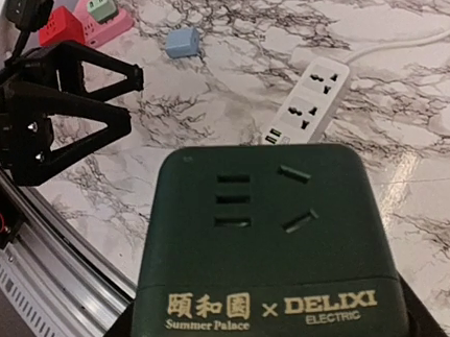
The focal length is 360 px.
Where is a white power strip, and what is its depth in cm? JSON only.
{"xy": [305, 113], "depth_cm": 39.0}
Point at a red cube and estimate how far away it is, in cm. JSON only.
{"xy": [64, 27], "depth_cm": 50.9}
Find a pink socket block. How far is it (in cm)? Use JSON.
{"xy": [96, 32], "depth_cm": 56.9}
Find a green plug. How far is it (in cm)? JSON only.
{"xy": [101, 6], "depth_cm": 53.4}
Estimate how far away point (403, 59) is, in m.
0.427
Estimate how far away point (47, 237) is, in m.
0.424
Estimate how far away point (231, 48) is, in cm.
50.7
